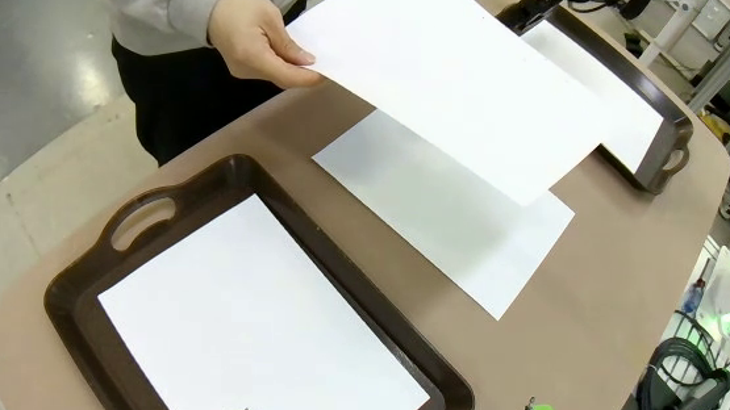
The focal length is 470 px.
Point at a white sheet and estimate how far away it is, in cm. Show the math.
Position in the image: (488, 242)
Endpoints: (366, 118), (536, 267)
Size in the image = √((536 - 366)² + (267 - 118)²) = 226 px
Physical size ≈ 29.2 cm
Depth = focal length × physical size / size in the image = 470 × 29.2 / 226 = 60.7 cm
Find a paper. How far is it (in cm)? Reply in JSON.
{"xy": [230, 321], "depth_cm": 46.4}
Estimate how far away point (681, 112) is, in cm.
73.6
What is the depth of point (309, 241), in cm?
50.7
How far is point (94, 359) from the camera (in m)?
0.416
